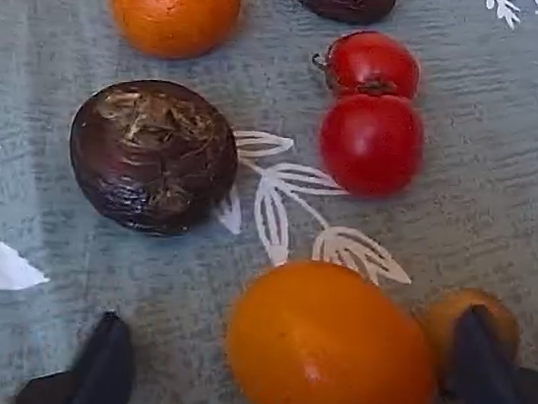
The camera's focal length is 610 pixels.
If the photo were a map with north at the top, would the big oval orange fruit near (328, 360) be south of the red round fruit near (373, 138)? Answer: yes
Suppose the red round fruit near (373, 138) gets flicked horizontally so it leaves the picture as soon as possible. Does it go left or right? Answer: right
